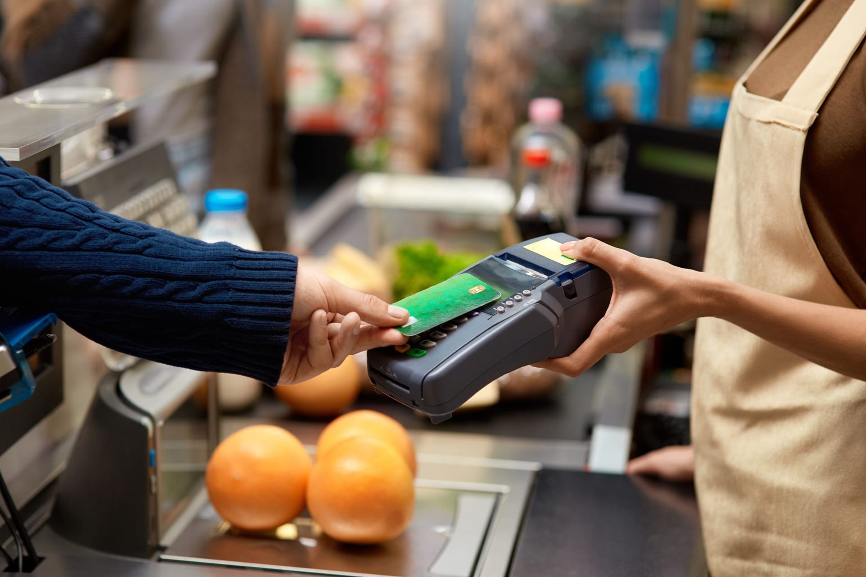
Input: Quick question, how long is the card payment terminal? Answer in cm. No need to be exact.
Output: around 18 cm
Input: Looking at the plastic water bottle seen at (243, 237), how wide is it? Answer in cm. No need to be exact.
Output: That'd be about 6 cm.
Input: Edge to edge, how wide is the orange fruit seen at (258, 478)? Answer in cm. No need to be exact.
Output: Just about 9 cm.
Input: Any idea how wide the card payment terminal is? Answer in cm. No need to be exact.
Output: Something like 8 cm.
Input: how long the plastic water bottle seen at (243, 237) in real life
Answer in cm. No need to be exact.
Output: close to 22 cm
